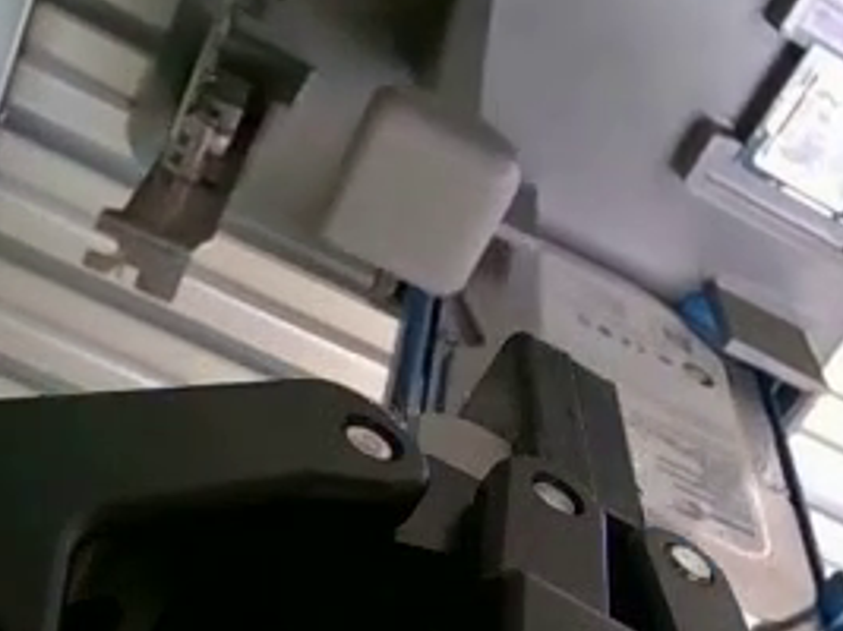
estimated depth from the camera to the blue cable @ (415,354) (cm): 27.9
